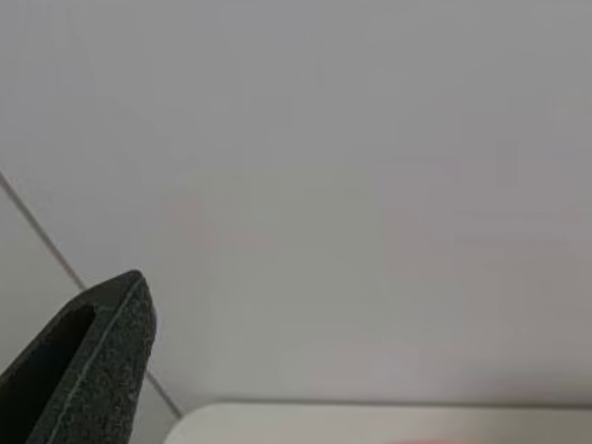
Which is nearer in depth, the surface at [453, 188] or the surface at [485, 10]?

surface at [485, 10]

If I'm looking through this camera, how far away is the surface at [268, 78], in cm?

33.6

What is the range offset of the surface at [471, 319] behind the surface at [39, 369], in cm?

31.0

